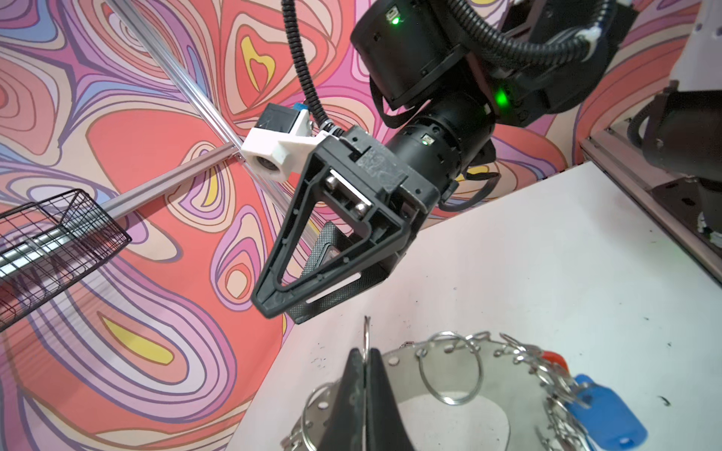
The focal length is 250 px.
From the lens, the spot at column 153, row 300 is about 51.6 centimeters away.
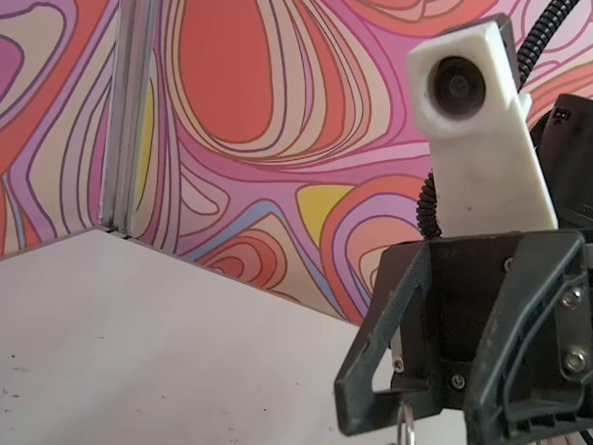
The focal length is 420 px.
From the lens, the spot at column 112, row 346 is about 52.6 centimeters away.
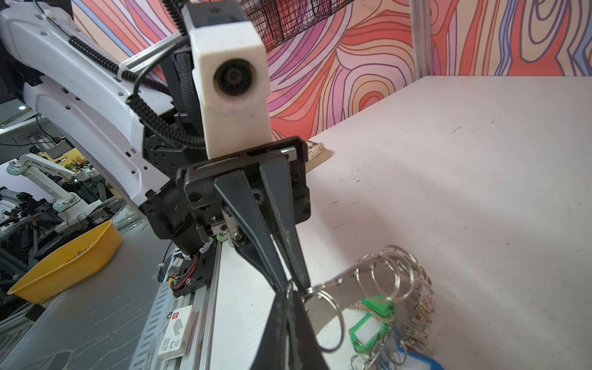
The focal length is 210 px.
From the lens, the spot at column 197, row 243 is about 40.3 centimeters away.
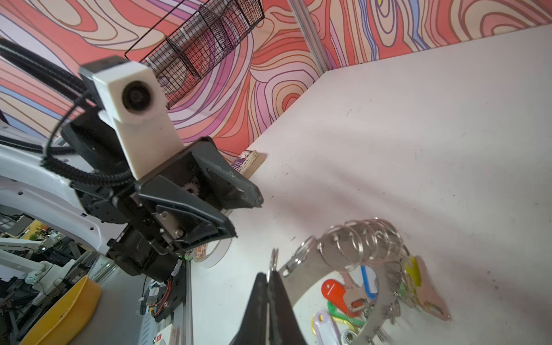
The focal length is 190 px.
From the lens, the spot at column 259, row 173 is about 53.1 centimeters away.
